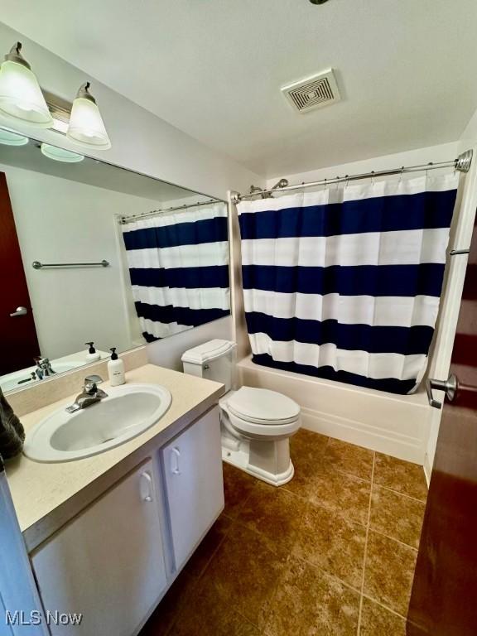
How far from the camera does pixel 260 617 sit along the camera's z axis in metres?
0.95

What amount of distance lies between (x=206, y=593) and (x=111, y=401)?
2.92 feet

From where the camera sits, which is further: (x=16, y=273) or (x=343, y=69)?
(x=343, y=69)

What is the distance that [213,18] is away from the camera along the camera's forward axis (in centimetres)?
87

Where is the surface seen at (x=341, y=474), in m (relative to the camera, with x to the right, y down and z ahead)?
(0.66, 1.00, 1.59)

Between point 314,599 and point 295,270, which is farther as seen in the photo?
point 295,270

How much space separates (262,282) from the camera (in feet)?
6.89

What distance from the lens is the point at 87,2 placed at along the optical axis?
0.81 metres

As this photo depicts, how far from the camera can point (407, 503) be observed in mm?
1383

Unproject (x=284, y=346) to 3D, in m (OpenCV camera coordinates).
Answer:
(0.39, 0.24, 2.09)

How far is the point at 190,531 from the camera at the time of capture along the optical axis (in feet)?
3.35

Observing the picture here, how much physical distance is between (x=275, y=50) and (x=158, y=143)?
29.1 inches

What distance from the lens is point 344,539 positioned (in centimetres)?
121

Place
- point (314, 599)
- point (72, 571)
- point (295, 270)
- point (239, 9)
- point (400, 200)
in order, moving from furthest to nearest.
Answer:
point (295, 270)
point (400, 200)
point (314, 599)
point (239, 9)
point (72, 571)

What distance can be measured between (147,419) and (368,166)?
2.43 metres

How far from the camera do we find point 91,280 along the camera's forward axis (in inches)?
46.3

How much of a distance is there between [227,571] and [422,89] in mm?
2439

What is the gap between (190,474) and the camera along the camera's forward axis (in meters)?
1.00

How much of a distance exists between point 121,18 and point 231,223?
1.31m

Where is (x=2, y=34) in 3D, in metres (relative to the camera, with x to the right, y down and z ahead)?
(-0.82, -0.98, 0.86)

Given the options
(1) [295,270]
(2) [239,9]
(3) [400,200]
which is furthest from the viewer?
(1) [295,270]

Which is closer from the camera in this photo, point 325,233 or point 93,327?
point 93,327

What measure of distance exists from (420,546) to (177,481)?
0.83 m
